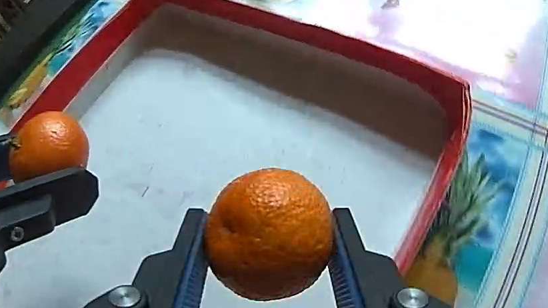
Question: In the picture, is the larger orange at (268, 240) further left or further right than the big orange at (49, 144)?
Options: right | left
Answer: right

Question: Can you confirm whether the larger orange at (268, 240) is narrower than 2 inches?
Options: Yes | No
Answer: Yes

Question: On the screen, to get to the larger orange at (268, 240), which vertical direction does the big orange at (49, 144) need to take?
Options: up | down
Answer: down

